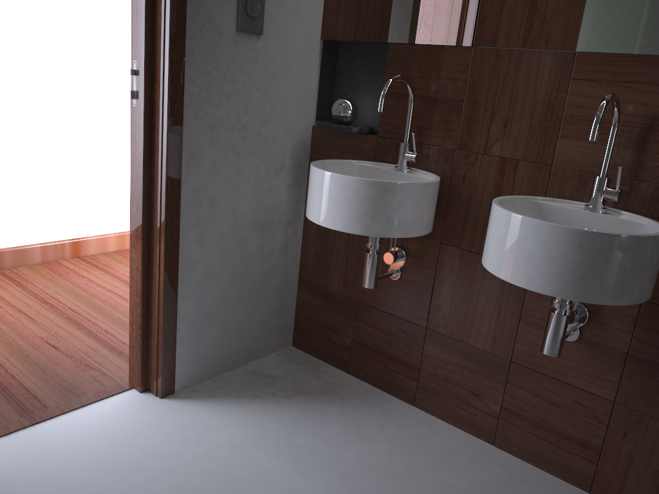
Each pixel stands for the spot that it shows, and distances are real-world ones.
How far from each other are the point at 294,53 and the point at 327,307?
988 mm

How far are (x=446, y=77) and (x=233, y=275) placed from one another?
1.02 m

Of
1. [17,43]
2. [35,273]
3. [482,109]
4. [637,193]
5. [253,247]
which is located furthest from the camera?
[35,273]

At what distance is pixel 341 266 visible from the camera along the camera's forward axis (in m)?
2.25

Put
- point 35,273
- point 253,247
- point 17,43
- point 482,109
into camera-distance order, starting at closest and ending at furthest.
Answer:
point 482,109 → point 253,247 → point 17,43 → point 35,273

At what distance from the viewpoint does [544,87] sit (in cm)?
165

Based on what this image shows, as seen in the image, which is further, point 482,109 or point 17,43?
point 17,43

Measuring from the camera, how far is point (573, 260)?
1275 mm

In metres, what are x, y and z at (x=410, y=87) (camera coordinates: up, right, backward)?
(0.52, 0.26, -1.84)

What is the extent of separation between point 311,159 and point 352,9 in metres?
0.57

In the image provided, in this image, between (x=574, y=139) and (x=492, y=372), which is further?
(x=492, y=372)

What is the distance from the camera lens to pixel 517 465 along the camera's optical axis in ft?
6.04

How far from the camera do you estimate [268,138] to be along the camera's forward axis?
6.80 ft

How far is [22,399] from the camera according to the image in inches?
74.8

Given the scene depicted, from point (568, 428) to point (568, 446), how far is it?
0.20ft

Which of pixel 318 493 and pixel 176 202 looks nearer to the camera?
pixel 318 493

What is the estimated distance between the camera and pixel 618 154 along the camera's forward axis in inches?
61.0

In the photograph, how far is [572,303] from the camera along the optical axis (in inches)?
60.5

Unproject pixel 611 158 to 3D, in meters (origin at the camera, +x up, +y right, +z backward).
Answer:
(0.24, 0.75, -1.52)

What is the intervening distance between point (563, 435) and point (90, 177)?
2754 millimetres

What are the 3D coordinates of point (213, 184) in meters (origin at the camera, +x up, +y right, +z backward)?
(0.21, -0.39, -1.93)

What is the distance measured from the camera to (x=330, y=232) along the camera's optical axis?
2257mm

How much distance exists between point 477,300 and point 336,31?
109 cm
